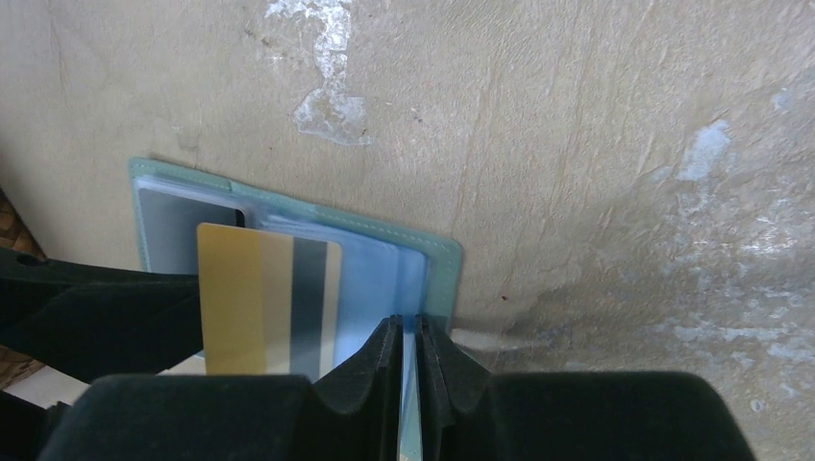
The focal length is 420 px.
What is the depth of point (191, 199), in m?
0.18
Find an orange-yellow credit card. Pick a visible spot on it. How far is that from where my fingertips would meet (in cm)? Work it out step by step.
Where the fingertips would meet: at (408, 338), depth: about 14.6 cm
Orange-yellow credit card: at (267, 271), depth: about 16.5 cm
Ahead = object depth - fingertip depth = 16.5 - 14.6 = 1.9 cm
Right of the fingertips: about -5.6 cm
Down from the fingertips: about -2.2 cm
Distance = sqrt(ahead^2 + right^2 + down^2) = sqrt(1.9^2 + (-5.6)^2 + (-2.2)^2) = 6.3 cm
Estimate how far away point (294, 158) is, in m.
0.16
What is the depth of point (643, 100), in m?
0.11
